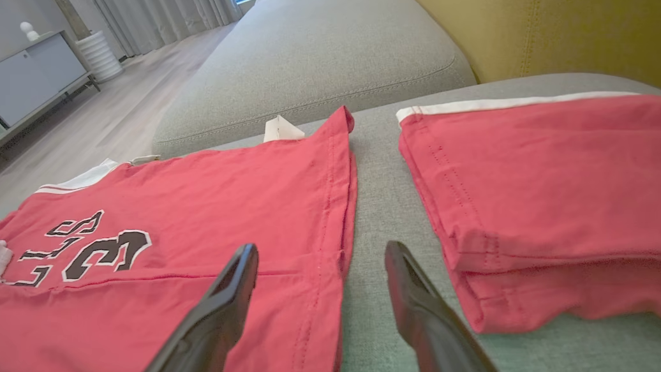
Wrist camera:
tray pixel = Not in view.
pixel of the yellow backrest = x=546, y=24
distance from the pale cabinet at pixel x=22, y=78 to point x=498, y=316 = 289.5 centimeters.
